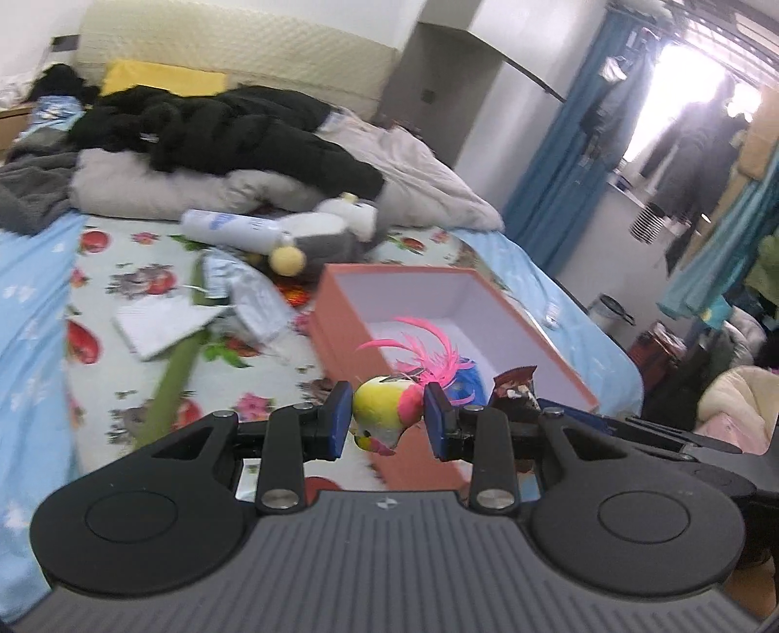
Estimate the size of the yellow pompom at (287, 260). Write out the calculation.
Actual span ≈ 4.9 cm
Endpoints: (287, 246), (287, 276)
Apparent span = 276 - 246 = 30 px
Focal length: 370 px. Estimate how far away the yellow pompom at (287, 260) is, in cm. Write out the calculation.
Depth = focal length * actual span / apparent span = 370 * 4.9 / 30 = 60.4 cm
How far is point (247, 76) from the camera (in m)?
1.588
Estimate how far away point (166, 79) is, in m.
1.264
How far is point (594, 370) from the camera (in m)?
0.785
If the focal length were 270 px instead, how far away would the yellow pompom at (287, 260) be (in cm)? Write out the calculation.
Depth = focal length * actual span / apparent span = 270 * 4.9 / 30 = 44.1 cm
